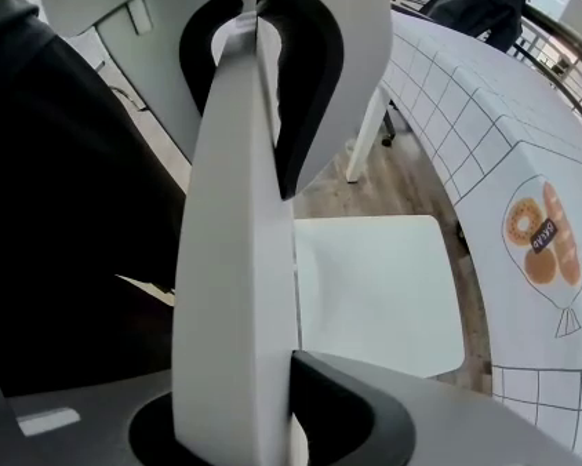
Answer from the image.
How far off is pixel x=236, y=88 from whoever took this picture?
Approximately 8.3 cm.
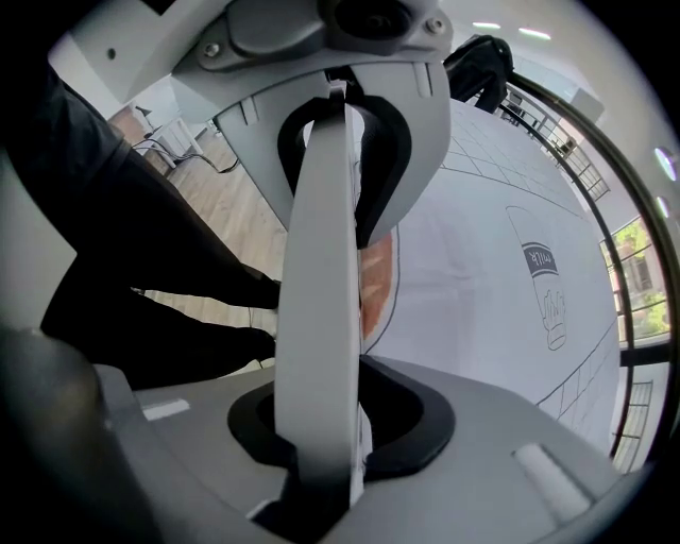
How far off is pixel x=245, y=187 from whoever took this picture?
Approximately 110.9 cm.
